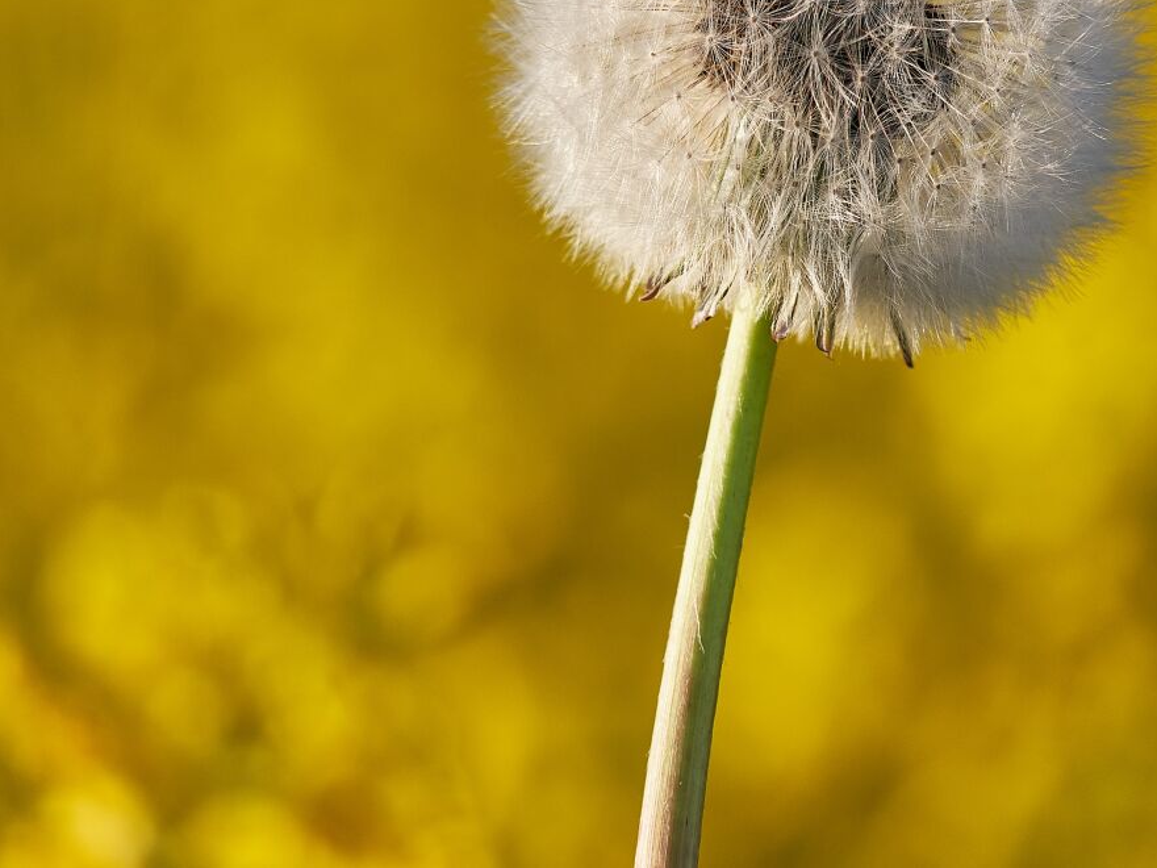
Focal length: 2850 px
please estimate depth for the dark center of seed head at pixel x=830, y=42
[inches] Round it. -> I'd estimate 8 inches.
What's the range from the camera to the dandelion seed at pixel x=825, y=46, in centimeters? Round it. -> Somewhere near 19 centimeters.
